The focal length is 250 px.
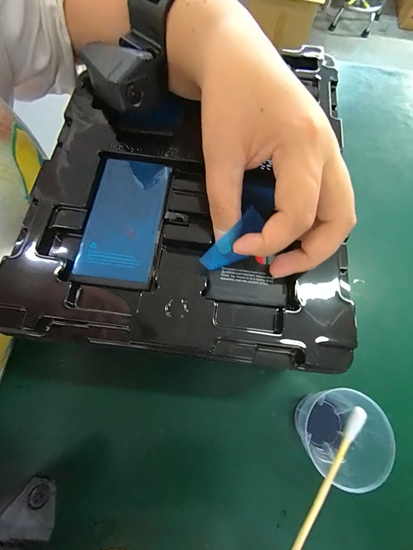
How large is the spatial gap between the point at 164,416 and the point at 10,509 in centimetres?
10.9

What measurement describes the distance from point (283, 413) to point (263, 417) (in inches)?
0.76

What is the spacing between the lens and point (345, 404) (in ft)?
0.714

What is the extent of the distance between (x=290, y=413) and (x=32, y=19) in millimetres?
379

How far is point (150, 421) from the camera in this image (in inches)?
8.65

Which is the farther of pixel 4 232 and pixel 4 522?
pixel 4 232

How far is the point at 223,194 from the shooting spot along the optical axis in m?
0.146

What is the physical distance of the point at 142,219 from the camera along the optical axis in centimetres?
17.0

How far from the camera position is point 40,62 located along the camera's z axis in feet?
0.675

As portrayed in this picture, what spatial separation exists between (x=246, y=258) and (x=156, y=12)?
0.524ft

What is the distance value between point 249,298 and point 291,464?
16.9 cm

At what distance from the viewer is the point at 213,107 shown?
0.458ft

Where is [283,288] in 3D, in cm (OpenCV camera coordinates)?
(4.9, 0.9, 16.0)

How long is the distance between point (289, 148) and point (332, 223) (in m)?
0.046

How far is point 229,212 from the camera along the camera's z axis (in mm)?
149

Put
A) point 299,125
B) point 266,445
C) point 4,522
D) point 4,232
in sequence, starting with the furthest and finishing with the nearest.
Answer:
1. point 266,445
2. point 4,232
3. point 4,522
4. point 299,125

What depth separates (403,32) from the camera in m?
1.723

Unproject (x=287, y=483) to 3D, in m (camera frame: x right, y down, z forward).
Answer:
(0.069, 0.178, 0.213)

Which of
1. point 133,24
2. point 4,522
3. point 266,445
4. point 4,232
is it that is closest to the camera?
point 4,522

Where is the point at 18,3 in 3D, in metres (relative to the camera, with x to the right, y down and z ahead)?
(-0.127, -0.184, 0.168)

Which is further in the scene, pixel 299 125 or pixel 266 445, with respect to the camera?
pixel 266 445

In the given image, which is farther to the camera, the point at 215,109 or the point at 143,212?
the point at 143,212

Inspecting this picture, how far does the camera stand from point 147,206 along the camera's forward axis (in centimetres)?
17.6
